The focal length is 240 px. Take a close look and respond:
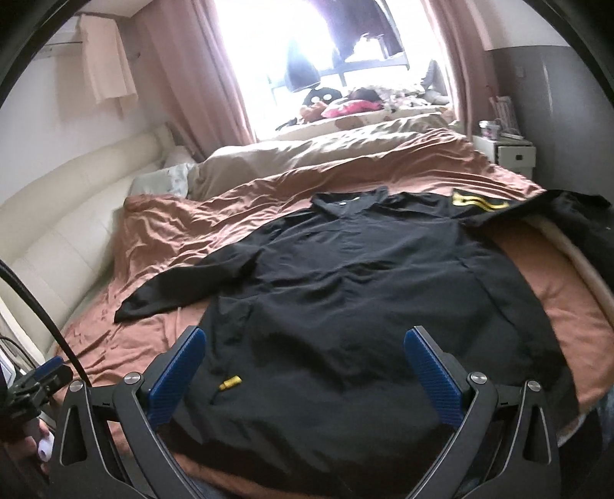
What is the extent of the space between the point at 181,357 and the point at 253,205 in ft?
2.971

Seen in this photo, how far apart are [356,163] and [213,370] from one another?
0.829 meters

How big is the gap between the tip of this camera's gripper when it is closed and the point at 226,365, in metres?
0.210

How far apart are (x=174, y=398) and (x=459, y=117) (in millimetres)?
1825

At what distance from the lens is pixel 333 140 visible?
113.2cm

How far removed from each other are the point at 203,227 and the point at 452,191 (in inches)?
34.98

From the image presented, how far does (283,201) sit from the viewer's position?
0.919 meters

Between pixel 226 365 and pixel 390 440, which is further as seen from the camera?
pixel 226 365

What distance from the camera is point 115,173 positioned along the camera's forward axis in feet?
3.439

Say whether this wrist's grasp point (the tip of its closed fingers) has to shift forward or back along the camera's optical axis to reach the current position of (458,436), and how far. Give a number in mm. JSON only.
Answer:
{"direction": "back", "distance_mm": 88}

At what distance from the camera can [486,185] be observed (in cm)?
52.3

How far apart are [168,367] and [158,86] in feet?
6.125

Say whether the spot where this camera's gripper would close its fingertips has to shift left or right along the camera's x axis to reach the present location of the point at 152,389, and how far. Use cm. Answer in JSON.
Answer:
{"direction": "left", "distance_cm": 5.4}

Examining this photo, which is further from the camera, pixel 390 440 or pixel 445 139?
pixel 445 139

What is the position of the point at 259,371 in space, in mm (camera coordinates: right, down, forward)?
(-53, 135, 263)

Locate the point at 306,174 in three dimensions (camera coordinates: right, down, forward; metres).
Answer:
(0.012, -0.328, 0.917)

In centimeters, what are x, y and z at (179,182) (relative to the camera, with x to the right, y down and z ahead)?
(-71.8, -43.9, 121.9)

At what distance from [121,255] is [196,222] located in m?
0.414

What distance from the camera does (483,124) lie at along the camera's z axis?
1008 mm

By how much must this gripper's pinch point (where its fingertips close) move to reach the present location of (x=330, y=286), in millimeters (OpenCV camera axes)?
(38, 4, 221)

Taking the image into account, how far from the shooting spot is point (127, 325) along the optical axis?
1.481 feet

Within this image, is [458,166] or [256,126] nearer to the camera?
[458,166]

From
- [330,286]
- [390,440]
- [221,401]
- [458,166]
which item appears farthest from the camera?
[458,166]

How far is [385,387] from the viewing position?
0.203 metres

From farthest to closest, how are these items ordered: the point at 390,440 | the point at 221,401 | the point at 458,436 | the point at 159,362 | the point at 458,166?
the point at 458,166 > the point at 221,401 > the point at 390,440 > the point at 159,362 > the point at 458,436

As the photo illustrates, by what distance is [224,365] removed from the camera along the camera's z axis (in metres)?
0.282

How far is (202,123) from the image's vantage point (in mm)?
1397
